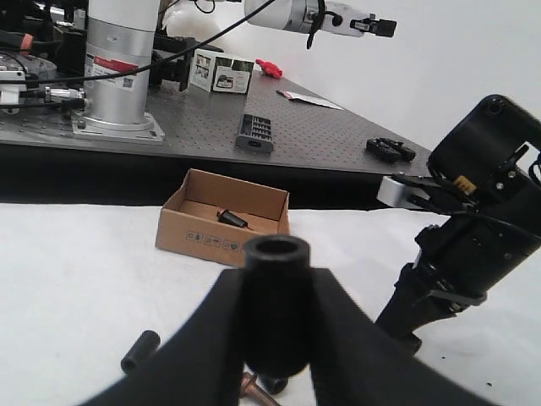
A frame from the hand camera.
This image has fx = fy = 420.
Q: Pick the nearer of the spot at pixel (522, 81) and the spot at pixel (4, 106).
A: I'd say the spot at pixel (4, 106).
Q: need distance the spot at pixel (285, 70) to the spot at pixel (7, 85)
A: approx 1354 millimeters
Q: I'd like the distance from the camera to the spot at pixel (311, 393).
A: Estimated at 345 millimeters.
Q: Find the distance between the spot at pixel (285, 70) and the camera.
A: It's roughly 1830 millimeters from the lens.
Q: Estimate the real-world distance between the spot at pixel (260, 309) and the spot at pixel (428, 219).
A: They're about 756 millimeters apart.
